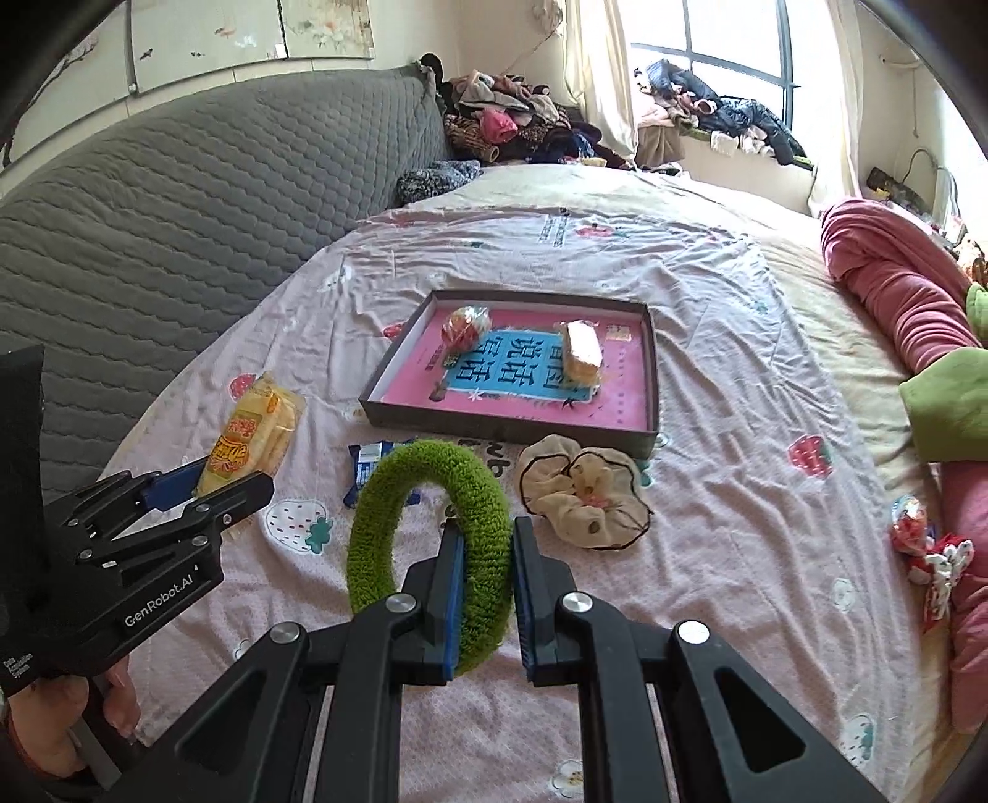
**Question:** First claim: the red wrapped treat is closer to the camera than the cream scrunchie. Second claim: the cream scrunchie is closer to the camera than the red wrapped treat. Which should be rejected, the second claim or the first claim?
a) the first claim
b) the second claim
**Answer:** a

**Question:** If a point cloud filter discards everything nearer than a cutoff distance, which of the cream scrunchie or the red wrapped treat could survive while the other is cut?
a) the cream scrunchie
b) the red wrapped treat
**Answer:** b

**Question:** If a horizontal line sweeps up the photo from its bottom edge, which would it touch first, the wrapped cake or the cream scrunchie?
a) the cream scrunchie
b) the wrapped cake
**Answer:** a

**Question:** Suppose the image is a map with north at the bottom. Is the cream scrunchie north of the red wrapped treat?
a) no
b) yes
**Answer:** b

